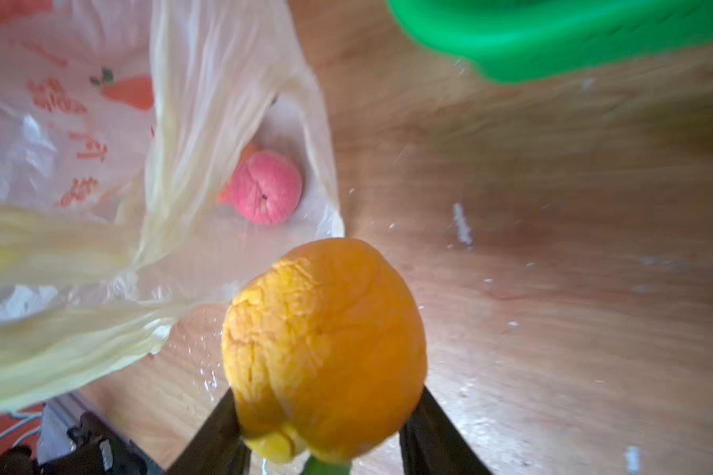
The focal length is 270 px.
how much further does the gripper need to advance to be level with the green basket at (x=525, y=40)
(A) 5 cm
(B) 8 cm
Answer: (A)
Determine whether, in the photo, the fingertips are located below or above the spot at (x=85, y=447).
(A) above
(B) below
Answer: (A)
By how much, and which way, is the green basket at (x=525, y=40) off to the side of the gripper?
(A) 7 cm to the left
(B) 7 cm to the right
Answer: (B)
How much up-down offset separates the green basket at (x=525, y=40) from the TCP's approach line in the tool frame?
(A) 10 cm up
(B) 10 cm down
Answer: (A)
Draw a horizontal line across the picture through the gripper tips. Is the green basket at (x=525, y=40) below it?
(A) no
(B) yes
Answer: (A)
